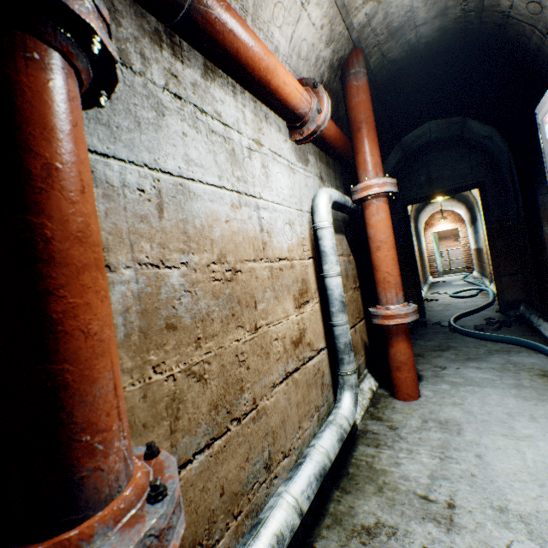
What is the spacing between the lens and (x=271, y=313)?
1.42m

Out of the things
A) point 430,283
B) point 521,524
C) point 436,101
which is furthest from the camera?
point 430,283

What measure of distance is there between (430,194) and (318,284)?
4.06m

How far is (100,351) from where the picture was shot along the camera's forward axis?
542 millimetres

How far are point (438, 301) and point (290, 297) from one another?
246 inches

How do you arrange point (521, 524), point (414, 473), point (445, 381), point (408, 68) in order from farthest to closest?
point (408, 68) → point (445, 381) → point (414, 473) → point (521, 524)

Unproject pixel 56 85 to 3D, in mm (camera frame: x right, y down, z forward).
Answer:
(-430, -374, 542)

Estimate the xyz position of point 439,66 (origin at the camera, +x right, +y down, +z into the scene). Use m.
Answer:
(1.71, -2.15, 2.83)

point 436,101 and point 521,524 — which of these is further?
point 436,101

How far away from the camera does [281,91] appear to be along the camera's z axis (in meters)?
1.51

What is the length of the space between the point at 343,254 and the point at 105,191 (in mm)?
2098

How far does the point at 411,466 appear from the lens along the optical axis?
5.05 ft

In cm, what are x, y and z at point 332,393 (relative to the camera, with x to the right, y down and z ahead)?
(41, 83, 191)

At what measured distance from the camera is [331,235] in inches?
73.5

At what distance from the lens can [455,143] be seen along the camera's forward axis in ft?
15.2

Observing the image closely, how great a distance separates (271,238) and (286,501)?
46.8 inches

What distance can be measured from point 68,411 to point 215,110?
1276 millimetres

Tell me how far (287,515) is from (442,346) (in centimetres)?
313

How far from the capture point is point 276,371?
4.56ft

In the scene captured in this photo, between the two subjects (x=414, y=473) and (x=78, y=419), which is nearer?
(x=78, y=419)

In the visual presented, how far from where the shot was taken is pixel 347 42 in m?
2.18

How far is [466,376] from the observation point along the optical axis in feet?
8.25
